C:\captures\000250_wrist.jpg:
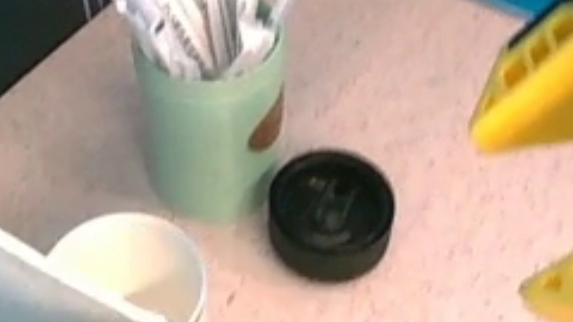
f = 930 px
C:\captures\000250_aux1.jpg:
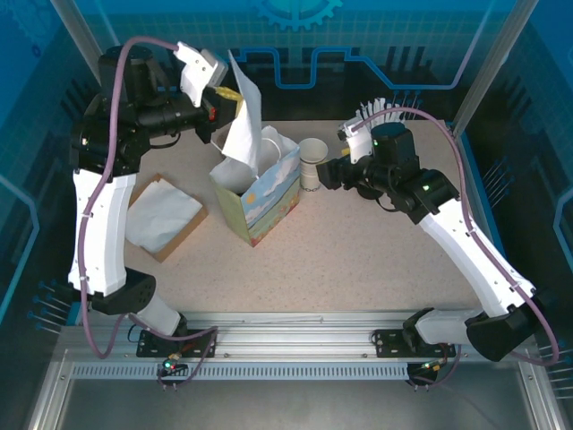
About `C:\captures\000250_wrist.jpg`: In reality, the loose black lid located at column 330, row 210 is 88 mm wide.
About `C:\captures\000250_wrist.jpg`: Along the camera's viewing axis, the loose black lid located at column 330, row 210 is 679 mm out.
